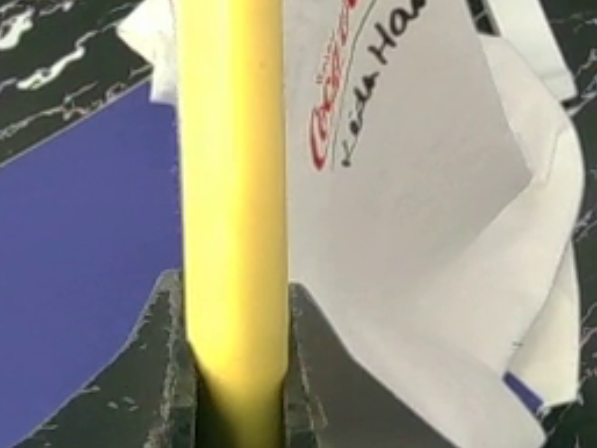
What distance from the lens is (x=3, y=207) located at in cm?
51.8

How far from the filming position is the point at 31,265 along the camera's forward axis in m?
0.49

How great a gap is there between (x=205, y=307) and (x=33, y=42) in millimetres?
582

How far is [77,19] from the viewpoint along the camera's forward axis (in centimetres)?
64.0

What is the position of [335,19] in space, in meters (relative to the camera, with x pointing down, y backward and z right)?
(-0.043, -0.189, 0.008)

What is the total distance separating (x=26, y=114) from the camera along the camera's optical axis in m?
0.61

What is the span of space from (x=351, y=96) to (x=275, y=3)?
0.11 meters

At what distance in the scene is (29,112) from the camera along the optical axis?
23.98 inches

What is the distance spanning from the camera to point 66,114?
23.75 inches

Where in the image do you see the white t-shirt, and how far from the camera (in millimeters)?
[398, 75], 221 millimeters

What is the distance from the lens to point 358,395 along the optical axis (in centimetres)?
9.5

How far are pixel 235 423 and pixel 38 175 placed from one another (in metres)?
0.46

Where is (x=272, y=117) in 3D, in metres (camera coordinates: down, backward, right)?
(-0.012, -0.099, -0.003)

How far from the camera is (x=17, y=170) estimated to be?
537 millimetres
